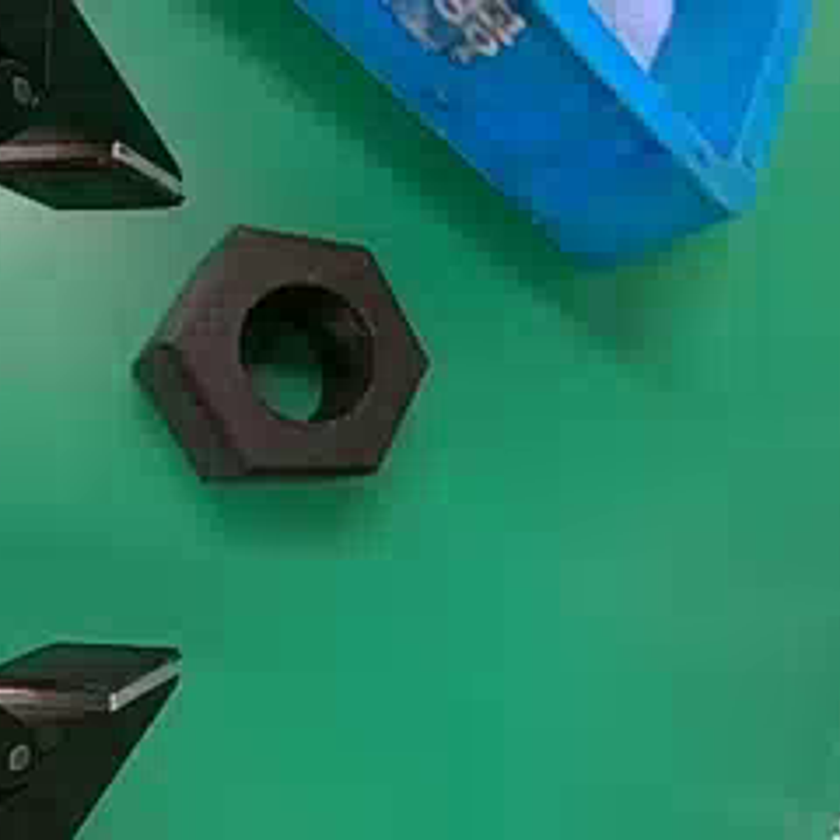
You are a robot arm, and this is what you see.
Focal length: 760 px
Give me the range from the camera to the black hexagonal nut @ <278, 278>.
Close to 25.7 centimetres.
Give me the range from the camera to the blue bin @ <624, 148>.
Close to 32.8 centimetres.
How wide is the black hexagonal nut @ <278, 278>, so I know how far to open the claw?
9.5 centimetres wide.
